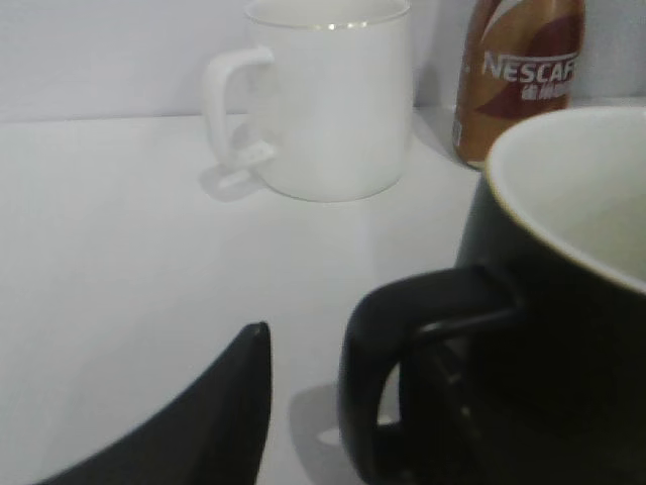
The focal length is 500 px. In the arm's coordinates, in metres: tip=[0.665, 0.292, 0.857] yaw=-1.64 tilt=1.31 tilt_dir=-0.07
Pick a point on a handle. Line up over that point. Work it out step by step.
Handle: at (404, 345)
Where the gripper would land: (332, 453)
Offset right in the picture ≈ 0.012 m
Offset up in the picture ≈ -0.016 m, after correcting for the viewing angle (in raw pixels, the point is above the landing spot)
Picture right, in the arm's axes = (cos(yaw), sin(yaw)) = (cos(-1.64), sin(-1.64)) = (-0.069, -0.998)
Picture up, in the arm's axes = (-sin(yaw), cos(yaw)) = (0.998, -0.069)
Move = offset right · picture right + offset up · picture up = 0.012 · (-0.069, -0.998) + (-0.016) · (0.998, -0.069) = (-0.017, -0.011) m
Goal = tip + move = (0.665, 0.292) + (-0.017, -0.011) = (0.648, 0.281) m
Length of the move = √((-0.017)² + (-0.011)²) = 0.02025 m
Lined up before moving (within 0.02 m)? 0.02025 ≥ 0.02, so no
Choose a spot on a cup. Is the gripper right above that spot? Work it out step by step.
Cup: at (565, 293)
Where the gripper would land: (332, 453)
Offset right in the picture ≈ 0.036 m
Offset up in the picture ≈ -0.018 m, after correcting for the viewing angle (in raw pixels, the point is above the landing spot)
Picture right, in the arm's axes = (cos(yaw), sin(yaw)) = (cos(-1.64), sin(-1.64)) = (-0.069, -0.998)
Picture up, in the arm's axes = (-sin(yaw), cos(yaw)) = (0.998, -0.069)
Move = offset right · picture right + offset up · picture up = 0.036 · (-0.069, -0.998) + (-0.018) · (0.998, -0.069) = (-0.020, -0.035) m
Goal = tip + move = (0.665, 0.292) + (-0.020, -0.035) = (0.645, 0.257) m
Length of the move = √((-0.020)² + (-0.035)²) = 0.040 m
Lined up (within 0.02 m)? 0.040 ≥ 0.02, so no
